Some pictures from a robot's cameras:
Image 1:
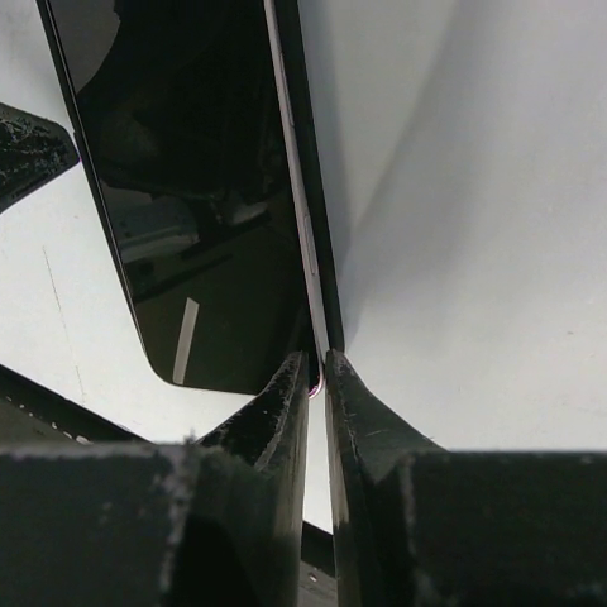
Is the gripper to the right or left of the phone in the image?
right
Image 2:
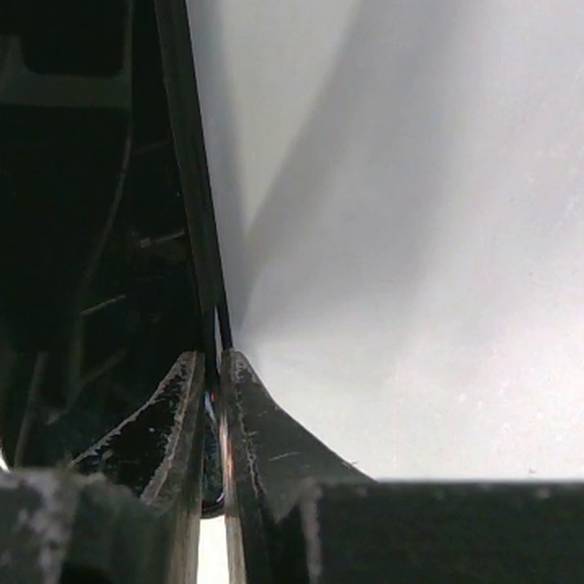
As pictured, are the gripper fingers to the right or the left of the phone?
right
